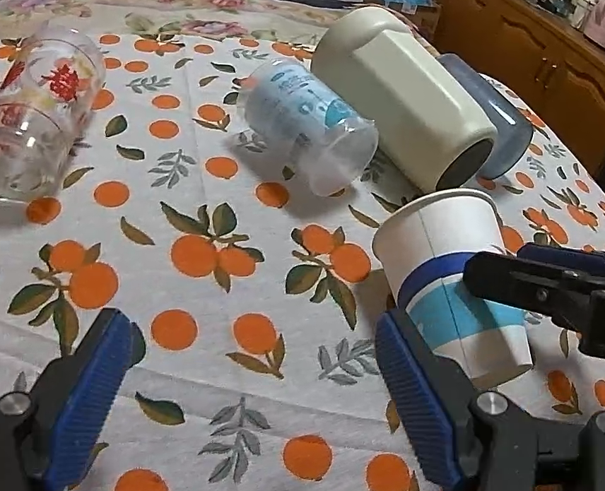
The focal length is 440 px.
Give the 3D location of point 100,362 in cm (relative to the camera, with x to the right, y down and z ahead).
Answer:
(-4.6, 2.8, 9.1)

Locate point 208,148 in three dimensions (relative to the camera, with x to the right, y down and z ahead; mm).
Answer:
(-61, -63, 275)

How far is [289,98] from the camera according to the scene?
0.812ft

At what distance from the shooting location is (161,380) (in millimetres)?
170

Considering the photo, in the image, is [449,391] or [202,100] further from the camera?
[202,100]

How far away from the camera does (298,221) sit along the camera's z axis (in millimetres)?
252

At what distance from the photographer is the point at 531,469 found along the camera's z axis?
59 mm

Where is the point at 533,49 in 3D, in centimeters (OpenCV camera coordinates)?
(91.9, -72.2, 138.0)

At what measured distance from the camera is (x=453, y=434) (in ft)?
0.24

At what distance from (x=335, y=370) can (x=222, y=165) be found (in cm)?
14.6

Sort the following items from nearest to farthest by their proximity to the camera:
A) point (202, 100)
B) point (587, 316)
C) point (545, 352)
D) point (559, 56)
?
point (587, 316), point (545, 352), point (202, 100), point (559, 56)

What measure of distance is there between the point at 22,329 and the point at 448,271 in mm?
189

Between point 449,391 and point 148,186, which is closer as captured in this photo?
point 449,391

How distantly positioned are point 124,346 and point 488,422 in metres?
0.09

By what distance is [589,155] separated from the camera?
4.098ft

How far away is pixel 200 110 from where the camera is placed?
0.30 metres

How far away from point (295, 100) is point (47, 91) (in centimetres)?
14.3

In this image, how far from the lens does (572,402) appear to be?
0.21 metres

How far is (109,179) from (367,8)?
22.1 centimetres

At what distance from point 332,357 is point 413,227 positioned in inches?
2.79

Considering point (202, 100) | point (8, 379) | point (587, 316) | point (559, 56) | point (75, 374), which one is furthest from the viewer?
point (559, 56)

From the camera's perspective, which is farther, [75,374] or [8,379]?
[8,379]

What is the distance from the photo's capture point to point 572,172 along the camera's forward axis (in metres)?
0.40
